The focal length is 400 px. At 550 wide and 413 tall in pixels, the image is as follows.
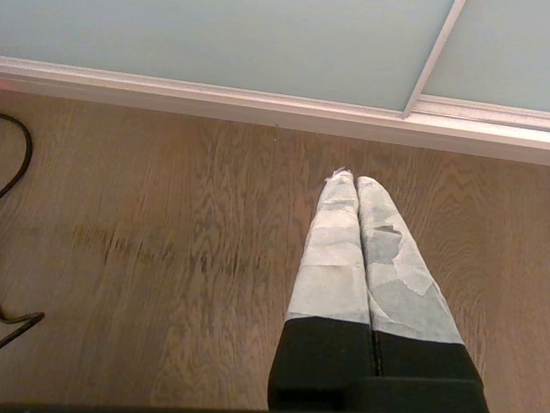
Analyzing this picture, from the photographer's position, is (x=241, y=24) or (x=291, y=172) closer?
(x=241, y=24)

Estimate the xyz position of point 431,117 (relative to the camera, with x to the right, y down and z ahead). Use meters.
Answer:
(0.293, -0.166, 0.707)

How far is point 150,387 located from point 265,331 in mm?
207

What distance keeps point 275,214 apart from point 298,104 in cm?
21.2

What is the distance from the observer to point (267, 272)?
72.5 cm

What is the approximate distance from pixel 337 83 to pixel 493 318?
508mm

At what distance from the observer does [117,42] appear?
676 millimetres

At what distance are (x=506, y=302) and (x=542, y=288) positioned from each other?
7.9 centimetres

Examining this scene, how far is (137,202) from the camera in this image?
0.773m

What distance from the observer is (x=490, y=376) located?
0.648 m

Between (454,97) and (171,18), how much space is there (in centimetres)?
46.0

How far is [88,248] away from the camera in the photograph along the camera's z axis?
2.463 feet

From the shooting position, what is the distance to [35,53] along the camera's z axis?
2.490ft

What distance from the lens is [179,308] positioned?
2.335 feet

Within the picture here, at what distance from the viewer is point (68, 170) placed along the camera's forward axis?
797 millimetres

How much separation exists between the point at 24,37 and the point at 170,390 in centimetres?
64.4

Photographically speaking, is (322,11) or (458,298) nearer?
(322,11)

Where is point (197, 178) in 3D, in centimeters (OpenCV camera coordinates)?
(-14.6, -5.3, 78.3)

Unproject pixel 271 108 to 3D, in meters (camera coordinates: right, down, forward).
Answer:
(-0.003, -0.186, 0.753)

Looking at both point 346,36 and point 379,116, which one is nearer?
point 346,36

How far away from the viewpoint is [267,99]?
0.742m
